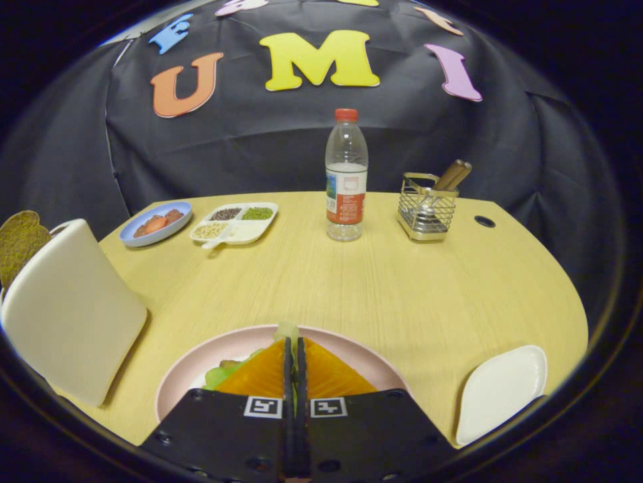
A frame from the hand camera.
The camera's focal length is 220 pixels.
Depth of pixel 239,168 from the viewer?
Answer: About 25.4 inches
Can you see whether pixel 335,341 or pixel 268,160 is farther from the camera?
Answer: Pixel 268,160
Estimate depth: pixel 293,245.
Answer: About 14.3 inches
Find which of pixel 404,131 and pixel 452,290 lies farther from the camera.
Answer: Pixel 404,131
What distance separates pixel 277,183 from the camera?
Answer: About 26.8 inches
